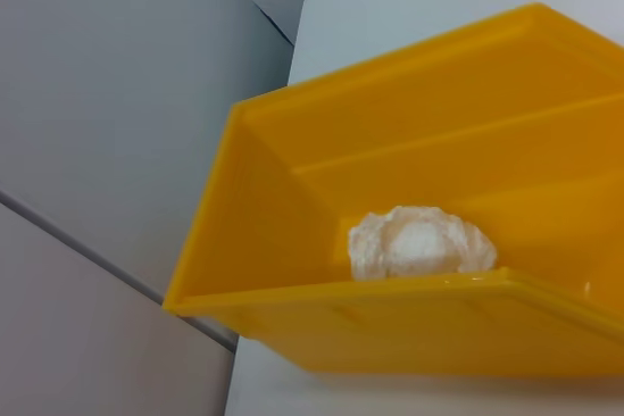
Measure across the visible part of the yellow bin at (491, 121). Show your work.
True size ≈ 16.7 cm
Edge pixels: (394, 52), (394, 372)
Apparent size = 372 - 52 = 320 px
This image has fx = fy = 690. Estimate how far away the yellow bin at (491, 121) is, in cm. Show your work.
Distance = focal length × true size / apparent size = 690 × 16.7 / 320 = 36.0 cm
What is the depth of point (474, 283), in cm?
24.7
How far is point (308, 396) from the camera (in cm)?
41.9
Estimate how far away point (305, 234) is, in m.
0.439
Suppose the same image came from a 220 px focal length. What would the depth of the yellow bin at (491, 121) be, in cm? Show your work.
Distance = focal length × true size / apparent size = 220 × 16.7 / 320 = 11.5 cm
